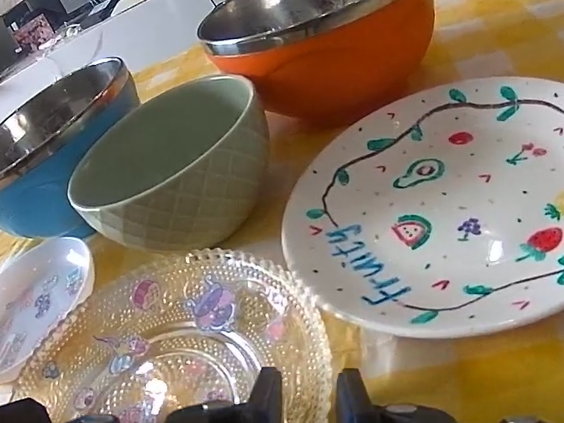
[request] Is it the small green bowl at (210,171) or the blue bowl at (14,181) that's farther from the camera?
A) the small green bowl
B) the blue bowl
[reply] B
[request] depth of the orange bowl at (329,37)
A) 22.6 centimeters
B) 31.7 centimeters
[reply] A
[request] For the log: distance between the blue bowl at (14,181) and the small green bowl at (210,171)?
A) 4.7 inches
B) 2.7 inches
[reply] A
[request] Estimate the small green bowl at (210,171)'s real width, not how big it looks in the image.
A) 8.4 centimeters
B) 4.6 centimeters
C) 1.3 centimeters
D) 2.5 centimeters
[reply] A
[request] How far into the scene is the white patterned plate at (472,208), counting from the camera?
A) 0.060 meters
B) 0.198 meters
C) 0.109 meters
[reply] B
